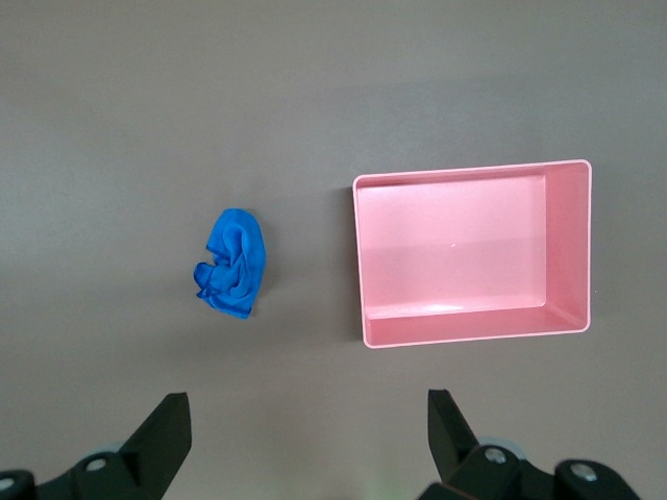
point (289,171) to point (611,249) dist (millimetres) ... 528
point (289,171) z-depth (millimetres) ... 624
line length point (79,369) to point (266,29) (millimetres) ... 622
